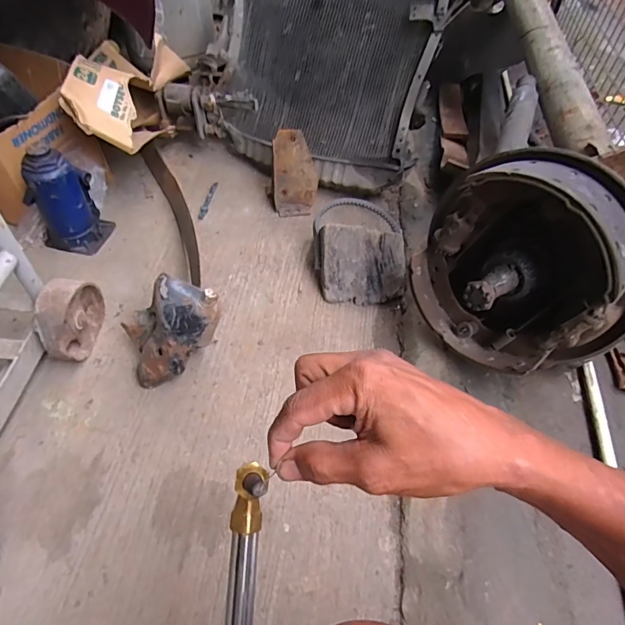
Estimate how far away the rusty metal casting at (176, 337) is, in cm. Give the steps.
Endpoints: (215, 291), (140, 385)
True size ~ 20.8 cm
Size in pixels = sqrt((215 - 140)**2 + (385 - 291)**2) = 120 px
Focal length ~ 440 px
Depth = focal length * true size / size in pixels = 440 * 20.8 / 120 = 76.3 cm
